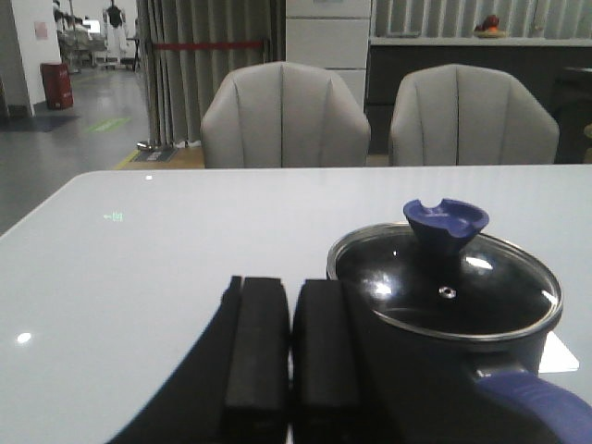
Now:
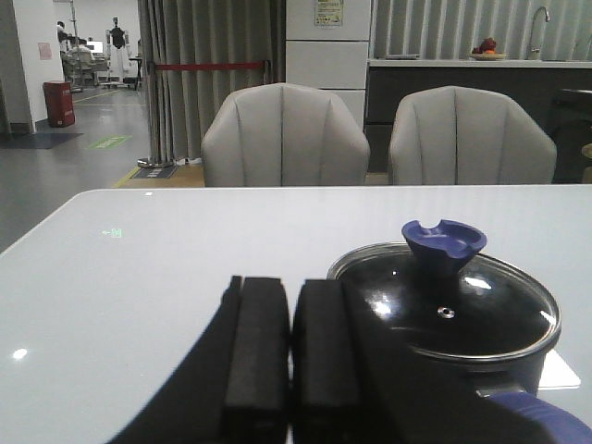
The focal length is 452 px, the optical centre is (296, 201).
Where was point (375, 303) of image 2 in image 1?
[375, 284]
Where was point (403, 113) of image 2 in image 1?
[404, 92]
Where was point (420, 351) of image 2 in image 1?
[421, 331]
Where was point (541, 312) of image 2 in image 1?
[543, 291]
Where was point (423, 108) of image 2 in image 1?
[424, 87]
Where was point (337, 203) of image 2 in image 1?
[337, 183]
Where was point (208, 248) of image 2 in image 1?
[208, 229]
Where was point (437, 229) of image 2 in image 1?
[439, 209]
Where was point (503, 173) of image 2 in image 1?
[505, 153]
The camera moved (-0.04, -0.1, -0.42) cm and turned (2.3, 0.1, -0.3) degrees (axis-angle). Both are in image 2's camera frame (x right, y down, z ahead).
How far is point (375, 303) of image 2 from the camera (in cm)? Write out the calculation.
In image 1: (375, 284)
Lens distortion: small
Without the rotation = (375, 284) rotated by (-2.3, -0.1, 0.3) degrees = (374, 303)
Shift in x = 374 - 375 = -1 px, too small to triangulate
Depth ≈ 33.9 cm
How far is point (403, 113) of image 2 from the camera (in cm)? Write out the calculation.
In image 1: (404, 92)
Lens distortion: small
Without the rotation = (404, 92) rotated by (-2.3, -0.1, 0.3) degrees = (403, 112)
Shift in y = 112 - 113 = -1 px, too small to triangulate
Depth ≈ 135.6 cm
